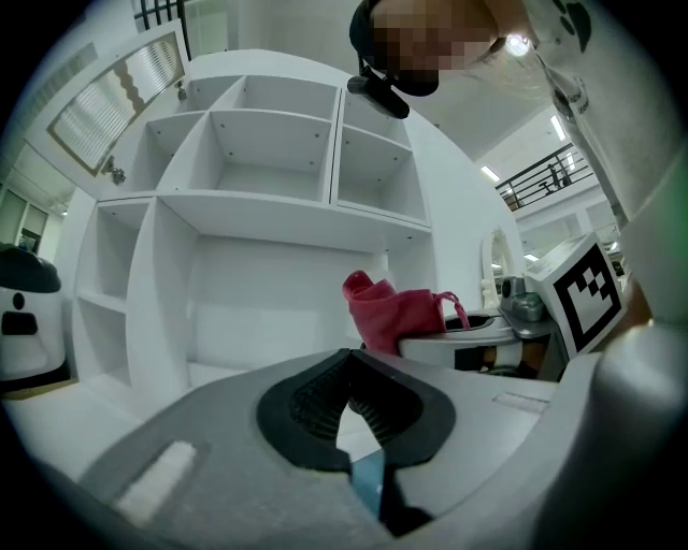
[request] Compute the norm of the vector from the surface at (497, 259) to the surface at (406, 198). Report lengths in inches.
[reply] approx 38.0in
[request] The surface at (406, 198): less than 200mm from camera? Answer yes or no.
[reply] no
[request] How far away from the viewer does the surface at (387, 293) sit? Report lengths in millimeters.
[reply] 148mm, roughly.
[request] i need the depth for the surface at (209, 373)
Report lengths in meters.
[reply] 0.348m or so.
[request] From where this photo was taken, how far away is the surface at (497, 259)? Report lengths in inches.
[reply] Depth: 35.2in.
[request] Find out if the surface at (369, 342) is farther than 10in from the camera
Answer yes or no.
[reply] no
